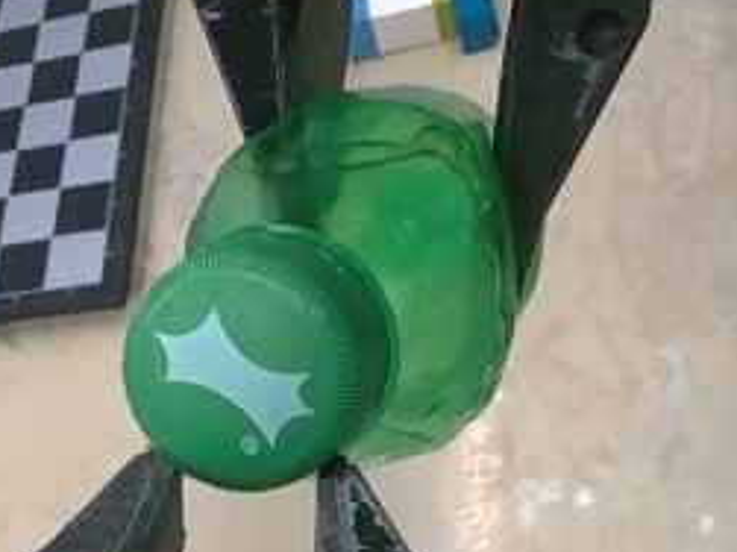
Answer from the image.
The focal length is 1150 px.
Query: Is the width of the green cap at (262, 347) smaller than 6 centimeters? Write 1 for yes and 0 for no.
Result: 1
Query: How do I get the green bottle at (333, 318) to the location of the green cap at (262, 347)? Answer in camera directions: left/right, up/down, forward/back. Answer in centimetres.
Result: 0.8 left, then 0.3 down, then 0.1 forward
